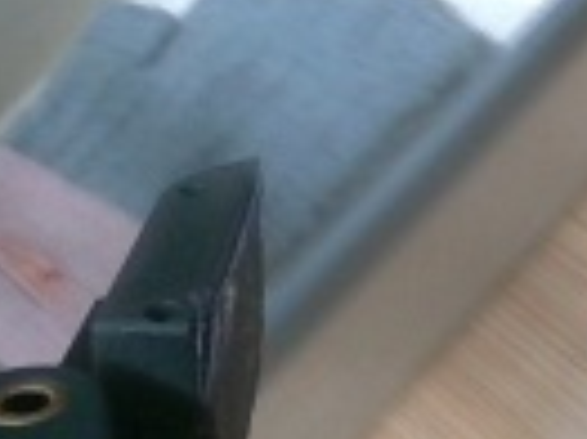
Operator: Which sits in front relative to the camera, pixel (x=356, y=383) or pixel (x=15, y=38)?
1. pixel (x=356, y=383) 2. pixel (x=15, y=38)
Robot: 1
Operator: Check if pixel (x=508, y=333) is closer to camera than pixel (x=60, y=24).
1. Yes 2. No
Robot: 1
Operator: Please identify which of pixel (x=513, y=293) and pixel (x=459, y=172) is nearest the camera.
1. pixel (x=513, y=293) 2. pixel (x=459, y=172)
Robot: 2
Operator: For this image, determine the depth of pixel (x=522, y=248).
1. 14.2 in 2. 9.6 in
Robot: 2
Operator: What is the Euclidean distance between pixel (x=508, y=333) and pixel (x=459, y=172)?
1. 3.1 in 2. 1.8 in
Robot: 1
